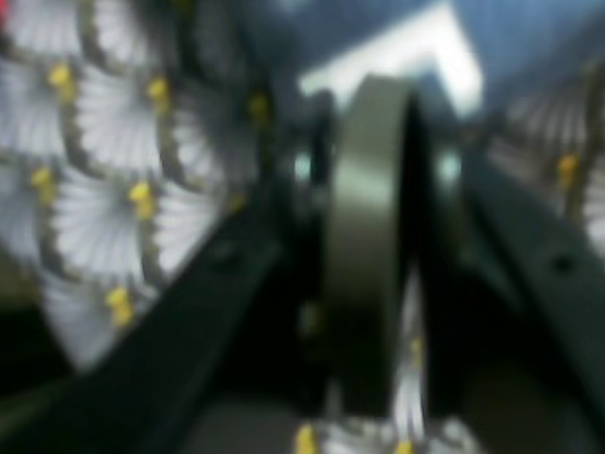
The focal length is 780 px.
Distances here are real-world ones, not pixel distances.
The segment joining the spot at pixel <62, 53> and the spot at pixel <540, 106> has a length of 127mm.
In this photo, of the spot at pixel <540, 106> and the spot at pixel <512, 84>, the more distant one is the spot at pixel <540, 106>.
The distance from the camera to the spot at pixel <62, 53> is 215mm.
Taking depth into account, the spot at pixel <512, 84> and the spot at pixel <227, 90> are 79mm apart.
Looking through the camera, the spot at pixel <485, 284> is about 84mm away.
The spot at pixel <134, 431> is at a depth of 65mm.
Straight-line distance, the spot at pixel <134, 431> to the spot at pixel <86, 114>: 162mm.
